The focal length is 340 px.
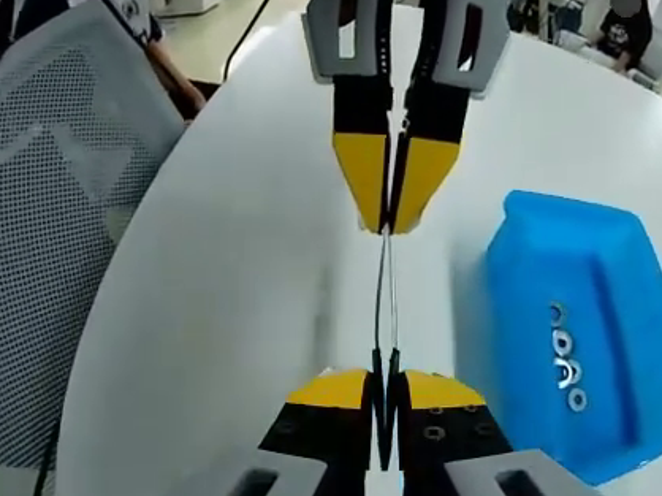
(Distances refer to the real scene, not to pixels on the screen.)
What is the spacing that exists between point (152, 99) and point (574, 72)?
2.151 ft

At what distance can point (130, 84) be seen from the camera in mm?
222

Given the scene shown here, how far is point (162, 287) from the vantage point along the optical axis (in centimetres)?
19.4

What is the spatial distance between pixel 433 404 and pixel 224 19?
3.224m

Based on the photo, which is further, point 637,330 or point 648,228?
point 648,228

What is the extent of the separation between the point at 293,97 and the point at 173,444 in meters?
0.308

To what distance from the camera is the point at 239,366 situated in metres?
0.171

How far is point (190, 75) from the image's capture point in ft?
5.833

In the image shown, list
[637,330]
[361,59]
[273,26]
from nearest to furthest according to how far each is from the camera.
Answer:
[361,59], [637,330], [273,26]

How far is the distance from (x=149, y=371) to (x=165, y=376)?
0.011 meters

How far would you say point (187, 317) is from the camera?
0.606 ft

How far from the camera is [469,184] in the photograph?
0.249 m

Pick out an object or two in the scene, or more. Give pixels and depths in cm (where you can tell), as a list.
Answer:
- mesh chair (22, 183)
- container (645, 309): 14.8 cm
- tweezers (387, 293)

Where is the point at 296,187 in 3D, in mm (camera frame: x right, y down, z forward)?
(-25, -43, 242)

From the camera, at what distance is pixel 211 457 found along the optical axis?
0.141 metres

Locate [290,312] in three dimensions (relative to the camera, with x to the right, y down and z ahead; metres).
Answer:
(-0.024, 0.037, 0.189)

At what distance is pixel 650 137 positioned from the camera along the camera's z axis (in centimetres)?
33.5

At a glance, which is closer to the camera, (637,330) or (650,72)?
(637,330)
